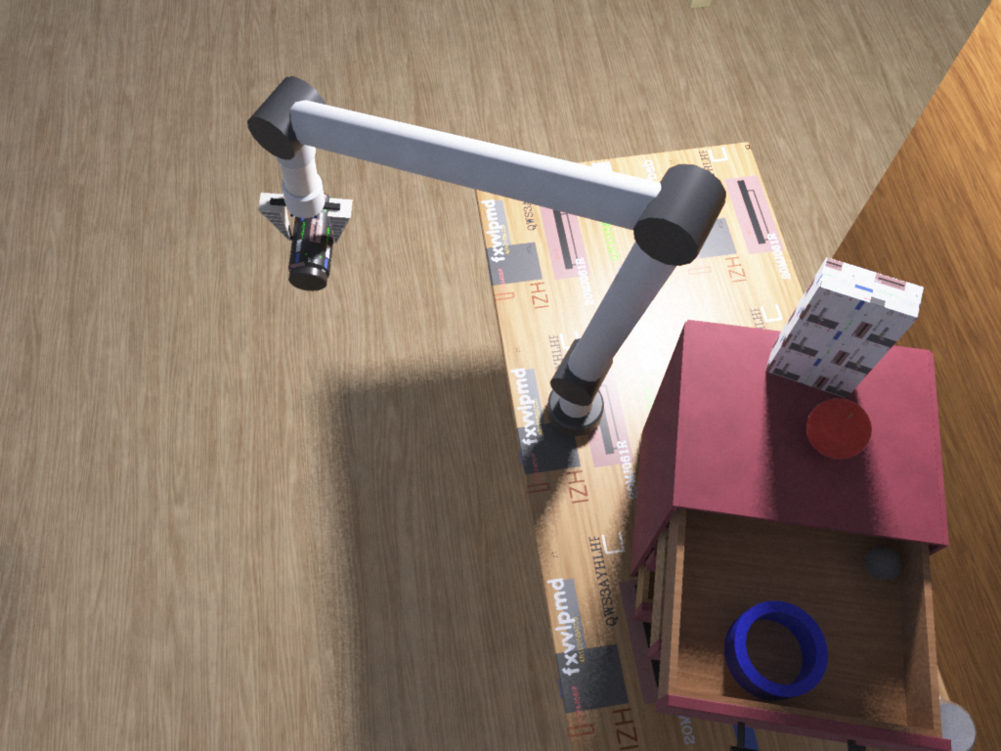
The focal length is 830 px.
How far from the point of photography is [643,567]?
47.39 inches

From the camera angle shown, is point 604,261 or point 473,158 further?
point 604,261

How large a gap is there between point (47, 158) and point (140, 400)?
3.121ft

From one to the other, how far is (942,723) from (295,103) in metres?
1.123

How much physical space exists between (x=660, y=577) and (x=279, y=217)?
75.6 centimetres

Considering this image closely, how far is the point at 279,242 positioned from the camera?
8.170ft

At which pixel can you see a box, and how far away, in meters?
(844, 327), 0.878 meters

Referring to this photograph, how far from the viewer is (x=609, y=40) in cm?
284.8

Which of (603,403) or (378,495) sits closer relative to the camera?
(603,403)

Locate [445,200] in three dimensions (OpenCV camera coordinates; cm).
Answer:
(-16.9, -53.4, 255.5)

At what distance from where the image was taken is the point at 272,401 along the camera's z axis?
2263mm

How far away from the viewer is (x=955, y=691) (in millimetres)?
1811

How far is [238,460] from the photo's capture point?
2190 mm

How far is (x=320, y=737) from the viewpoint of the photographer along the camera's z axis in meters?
1.896

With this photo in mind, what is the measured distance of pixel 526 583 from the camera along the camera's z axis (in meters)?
2.046

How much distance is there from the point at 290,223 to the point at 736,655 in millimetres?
1997

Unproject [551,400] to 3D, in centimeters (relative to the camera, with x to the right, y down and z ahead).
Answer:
(8.3, 4.0, 135.1)

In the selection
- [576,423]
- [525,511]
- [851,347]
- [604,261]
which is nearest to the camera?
[851,347]
